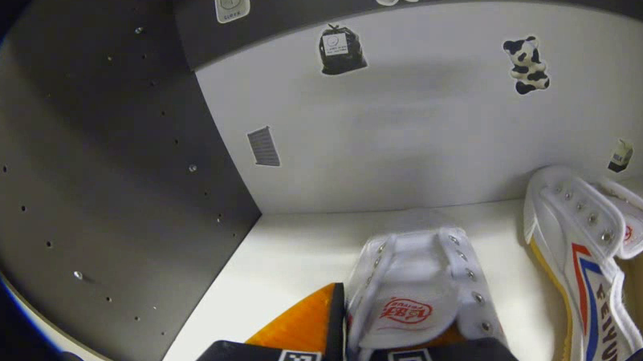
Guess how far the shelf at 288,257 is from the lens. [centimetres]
It's roughly 23.9 cm from the lens.
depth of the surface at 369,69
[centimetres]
Maybe 17.6 cm.
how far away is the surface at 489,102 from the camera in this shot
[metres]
The surface at 489,102 sits about 0.161 m away.
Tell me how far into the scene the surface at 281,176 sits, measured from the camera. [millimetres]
Looks like 271 mm.
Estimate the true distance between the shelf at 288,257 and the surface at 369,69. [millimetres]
~204 mm
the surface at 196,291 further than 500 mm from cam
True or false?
False.
